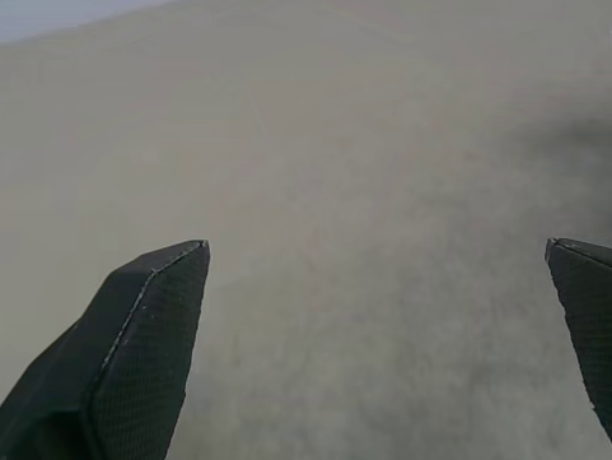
measured depth of the surface at (262, 223): 22.4 cm
the surface at (300, 309) depth (from camera): 18.3 cm
farthest of the surface at (214, 399) and the surface at (351, 256): the surface at (351, 256)
distance camera to the surface at (319, 379): 16.0 cm
measured depth of the surface at (1, 15): 50.9 cm
the surface at (477, 321) z-depth: 17.1 cm
the surface at (477, 321) to the surface at (319, 379) straight line: 5.8 cm
